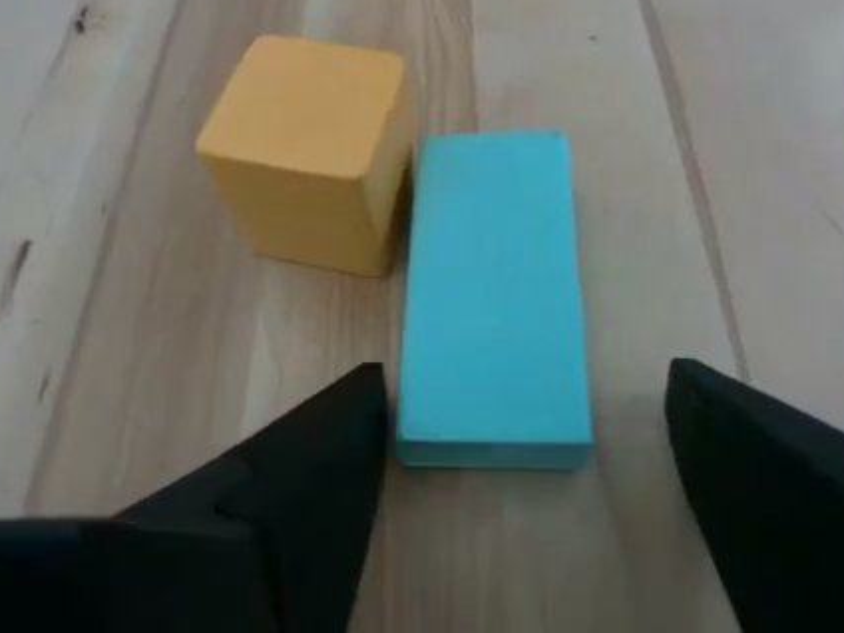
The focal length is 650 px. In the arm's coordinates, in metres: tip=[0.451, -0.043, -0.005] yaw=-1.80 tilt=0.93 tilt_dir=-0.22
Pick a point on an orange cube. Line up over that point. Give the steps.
Orange cube: at (307, 152)
Going straight down, the gripper lands at: (526, 393)
Gap right in the picture ≈ -0.034 m
Gap up in the picture ≈ 0.029 m
Picture right, in the arm's axes = (cos(yaw), sin(yaw)) = (cos(-1.80), sin(-1.80)) = (-0.227, -0.974)
Picture up, in the arm's axes = (-sin(yaw), cos(yaw)) = (0.974, -0.227)
Move = gap right * picture right + gap up * picture up = -0.034 * (-0.227, -0.974) + 0.029 * (0.974, -0.227) = (0.036, 0.027) m
Goal = tip + move = (0.451, -0.043) + (0.036, 0.027) = (0.487, -0.016) m
Length of the move = sqrt(0.036^2 + 0.027^2) = 0.045 m
Lined up before moving (within 0.02 m)? 0.045 >= 0.02, so no
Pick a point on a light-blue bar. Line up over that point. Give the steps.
Light-blue bar: at (492, 295)
Going straight down, the gripper lands at: (526, 393)
Gap right in the picture ≈ -0.006 m
Gap up in the picture ≈ 0.011 m
Picture right, in the arm's axes = (cos(yaw), sin(yaw)) = (cos(-1.80), sin(-1.80)) = (-0.227, -0.974)
Picture up, in the arm's axes = (-sin(yaw), cos(yaw)) = (0.974, -0.227)
Move = gap right * picture right + gap up * picture up = -0.006 * (-0.227, -0.974) + 0.011 * (0.974, -0.227) = (0.012, 0.003) m
Goal = tip + move = (0.451, -0.043) + (0.012, 0.003) = (0.463, -0.040) m
Length of the move = sqrt(0.012^2 + 0.003^2) = 0.012 m
Lined up before moving (within 0.02 m)? 0.012 < 0.02, so yes
